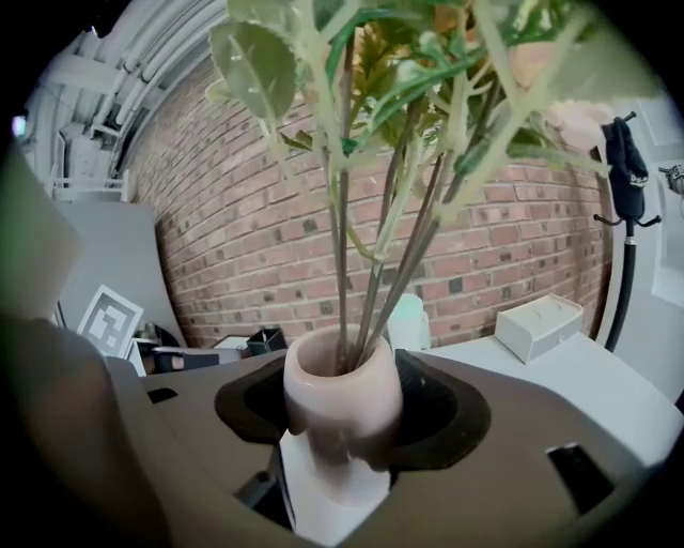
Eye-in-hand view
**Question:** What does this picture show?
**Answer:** A wide-angle view from a gripper shows a pale pink vase of leafy stems held between dark jaws, with a brick wall, a white surface and a coat stand behind it.

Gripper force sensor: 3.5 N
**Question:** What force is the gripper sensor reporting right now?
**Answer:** 3.5 N

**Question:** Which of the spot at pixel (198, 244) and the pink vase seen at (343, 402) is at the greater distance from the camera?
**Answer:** The spot at pixel (198, 244).

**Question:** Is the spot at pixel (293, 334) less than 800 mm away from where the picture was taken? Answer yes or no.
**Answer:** Yes.

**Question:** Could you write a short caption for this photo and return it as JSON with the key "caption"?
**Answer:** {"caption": "A fisheye view of leafy stems in a vase, with a brick wall behind"}

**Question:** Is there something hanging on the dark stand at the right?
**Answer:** Yes, a dark cap is hanging on it.

